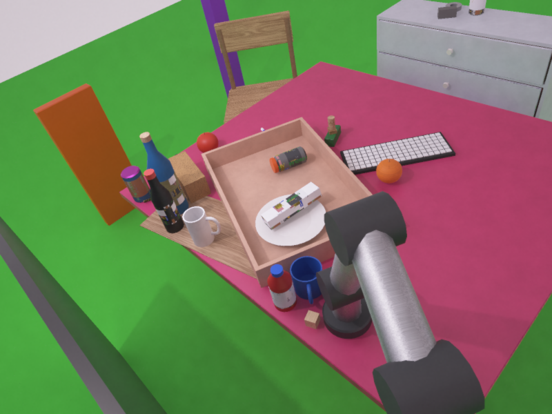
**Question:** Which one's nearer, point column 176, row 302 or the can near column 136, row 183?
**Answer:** The can near column 136, row 183.

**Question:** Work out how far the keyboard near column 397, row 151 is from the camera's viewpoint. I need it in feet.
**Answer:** 4.7 feet.

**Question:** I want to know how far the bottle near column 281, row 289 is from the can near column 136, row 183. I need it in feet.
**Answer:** 2.3 feet.

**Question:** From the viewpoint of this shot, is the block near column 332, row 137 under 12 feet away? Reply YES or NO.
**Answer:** YES.

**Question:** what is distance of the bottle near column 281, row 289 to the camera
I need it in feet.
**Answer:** 3.3 feet.

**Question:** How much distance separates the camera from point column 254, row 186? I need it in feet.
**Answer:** 4.8 feet.

